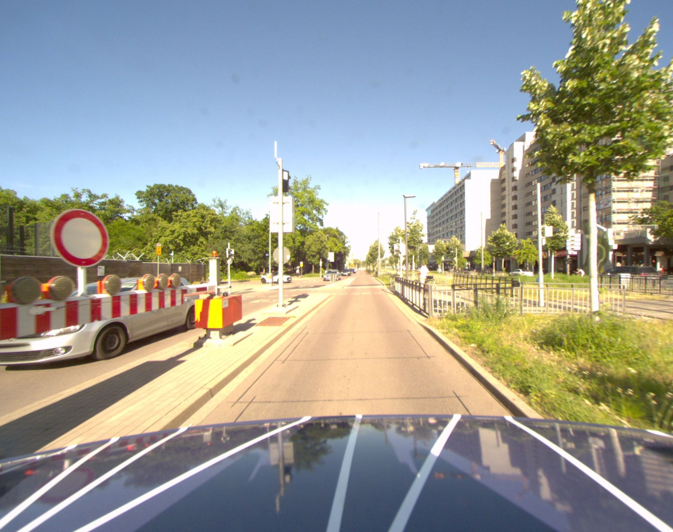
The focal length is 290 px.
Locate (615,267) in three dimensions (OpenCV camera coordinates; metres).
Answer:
(45.56, 0.20, 43.70)

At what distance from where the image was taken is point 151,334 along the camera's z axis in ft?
21.8

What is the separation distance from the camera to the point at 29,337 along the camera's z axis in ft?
8.95

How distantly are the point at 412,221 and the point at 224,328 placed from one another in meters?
21.6

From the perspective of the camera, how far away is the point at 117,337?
5.83 m

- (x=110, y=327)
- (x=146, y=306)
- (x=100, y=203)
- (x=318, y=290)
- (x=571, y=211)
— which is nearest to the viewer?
(x=110, y=327)

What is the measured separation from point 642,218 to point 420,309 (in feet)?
178

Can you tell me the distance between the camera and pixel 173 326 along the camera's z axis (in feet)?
24.2

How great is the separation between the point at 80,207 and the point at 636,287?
56962mm

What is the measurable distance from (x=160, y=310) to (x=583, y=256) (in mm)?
58245

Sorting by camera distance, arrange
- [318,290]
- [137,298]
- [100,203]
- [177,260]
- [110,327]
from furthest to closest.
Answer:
[100,203], [177,260], [318,290], [137,298], [110,327]

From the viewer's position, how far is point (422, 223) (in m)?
24.7

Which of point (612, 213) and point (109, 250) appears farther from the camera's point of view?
point (612, 213)

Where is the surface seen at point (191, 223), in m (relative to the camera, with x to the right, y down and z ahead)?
(-14.80, -4.36, 31.48)

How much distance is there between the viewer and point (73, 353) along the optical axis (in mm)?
5128

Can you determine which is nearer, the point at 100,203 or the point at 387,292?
the point at 387,292

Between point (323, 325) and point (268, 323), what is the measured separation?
1555 millimetres

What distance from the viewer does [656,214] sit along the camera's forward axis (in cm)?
3952

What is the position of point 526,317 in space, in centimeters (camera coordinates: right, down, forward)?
(518, 139, 748)

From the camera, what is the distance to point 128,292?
6624 mm

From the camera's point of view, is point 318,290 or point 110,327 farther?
point 318,290

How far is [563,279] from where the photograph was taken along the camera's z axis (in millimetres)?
23004

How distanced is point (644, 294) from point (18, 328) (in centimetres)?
2069
